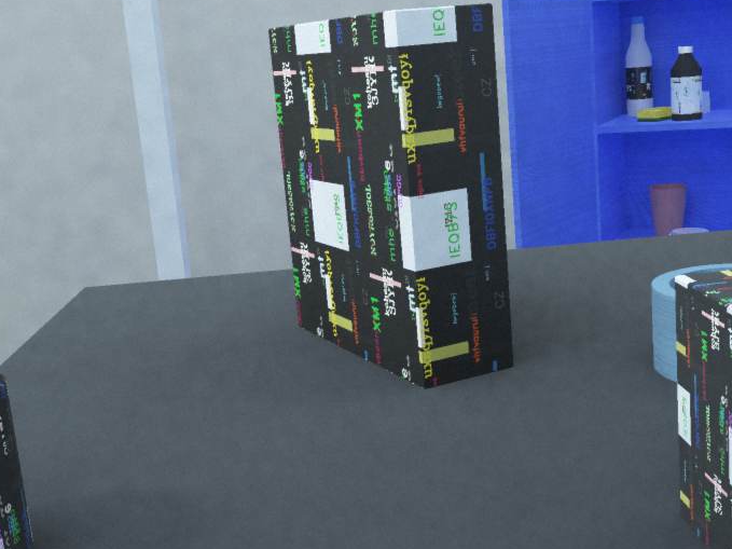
Q: Depth of the spot at pixel <593, 67> from the viewer? Use cm. Format: JSON
A: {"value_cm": 228.0}
Q: What is the Euclidean distance between the spot at pixel <703, 345> and the box at <397, 188>? Use cm. Format: JSON
A: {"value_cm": 24.6}
Q: distance camera the box at <397, 188>
Use cm. Format: JSON
A: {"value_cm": 58.4}
Q: Identify whichever of the spot at pixel <668, 430> and the spot at pixel <314, 376> lies farther from the camera. Format: JSON
A: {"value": "spot at pixel <314, 376>"}
Q: what depth is the spot at pixel <194, 462> at
Use cm. Format: JSON
A: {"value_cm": 52.0}
